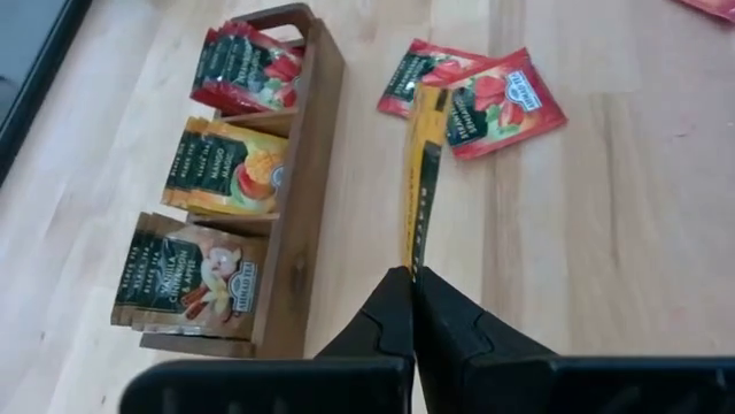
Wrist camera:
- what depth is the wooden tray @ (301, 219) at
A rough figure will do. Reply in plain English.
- The wooden tray @ (301, 219) sits 0.25 m from the camera.
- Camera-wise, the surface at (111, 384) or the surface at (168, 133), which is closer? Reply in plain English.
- Comparing the surface at (111, 384) and the surface at (168, 133), the smaller distance from the camera belongs to the surface at (111, 384).
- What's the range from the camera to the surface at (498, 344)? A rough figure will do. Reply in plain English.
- The camera depth at the surface at (498, 344) is 0.06 m.
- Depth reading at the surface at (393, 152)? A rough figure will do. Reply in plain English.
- The surface at (393, 152) is at a depth of 0.27 m.
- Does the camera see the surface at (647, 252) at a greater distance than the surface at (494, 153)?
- No
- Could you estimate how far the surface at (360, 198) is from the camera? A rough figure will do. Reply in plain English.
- The camera depth at the surface at (360, 198) is 0.27 m.
